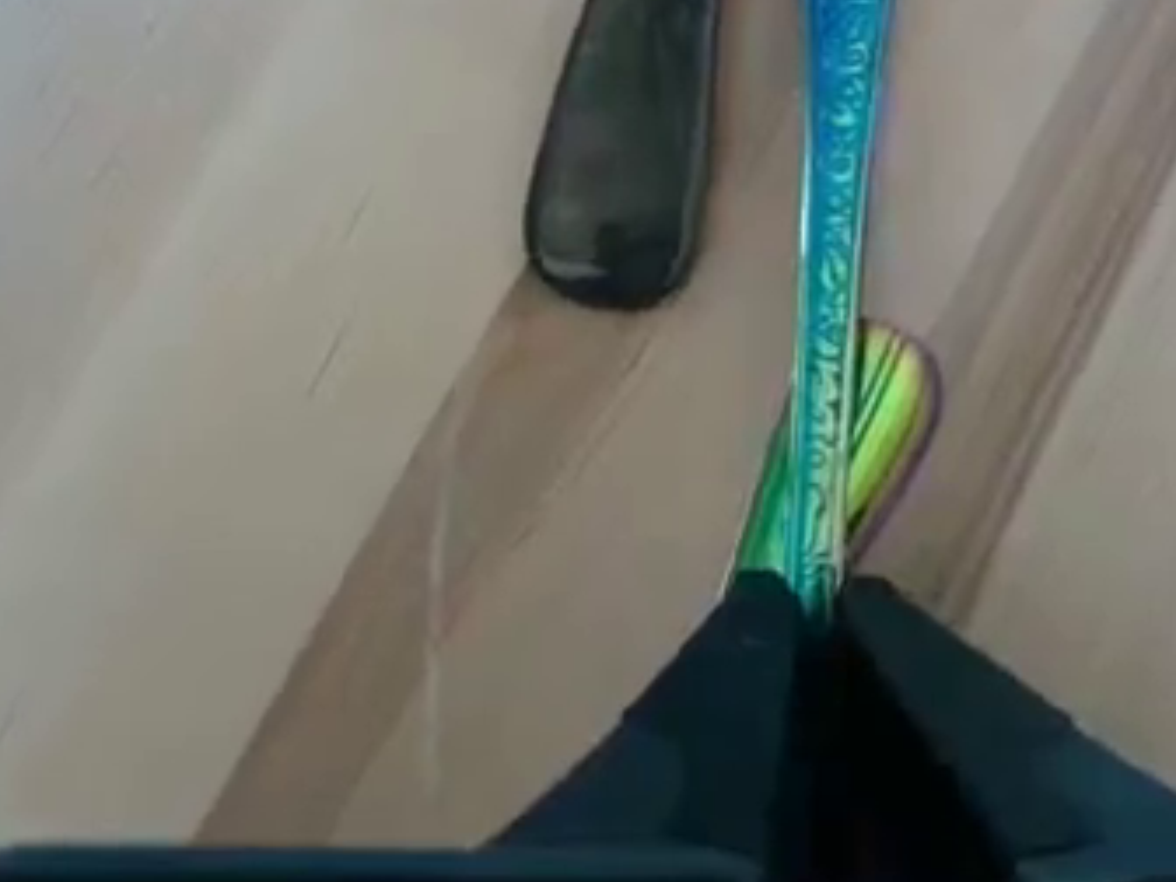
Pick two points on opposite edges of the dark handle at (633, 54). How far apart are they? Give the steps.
True span ~ 1.7 cm
Opposite edges: (571, 44), (713, 67)
Span in the image = sqrt((713 - 571)**2 + (67 - 44)**2) = 144 px
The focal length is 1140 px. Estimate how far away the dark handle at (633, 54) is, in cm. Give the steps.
Distance from the camera = focal length * true span / span in the image = 1140 * 1.7 / 144 = 13.5 cm
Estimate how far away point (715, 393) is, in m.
0.117
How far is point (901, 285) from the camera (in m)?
0.115
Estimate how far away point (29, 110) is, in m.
0.139
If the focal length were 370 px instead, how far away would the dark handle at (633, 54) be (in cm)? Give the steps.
Distance from the camera = focal length * true span / span in the image = 370 * 1.7 / 144 = 4.4 cm
